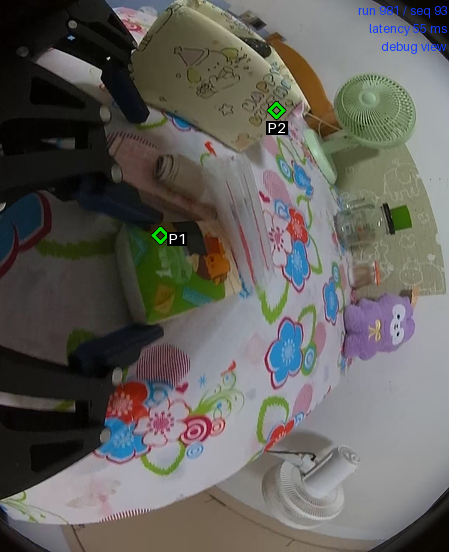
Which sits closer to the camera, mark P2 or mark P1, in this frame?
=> Mark P1
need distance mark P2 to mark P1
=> 15.6cm
